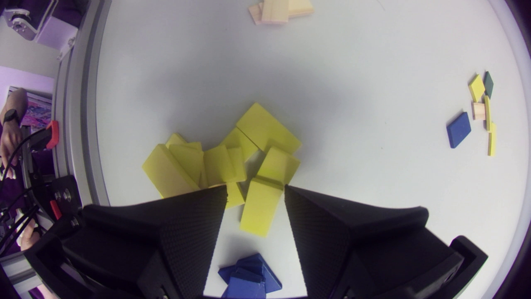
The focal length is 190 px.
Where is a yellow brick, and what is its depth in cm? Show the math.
Position in the image: (264, 193)
Opposite edges: (245, 202), (275, 212)
Apparent size = √((275 - 245)² + (212 - 202)²) = 32 px
True size ≈ 2.1 cm
Depth = focal length × true size / apparent size = 190 × 2.1 / 32 = 12.5 cm
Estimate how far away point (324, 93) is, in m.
0.124
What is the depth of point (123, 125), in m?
0.149
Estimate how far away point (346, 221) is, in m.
0.059
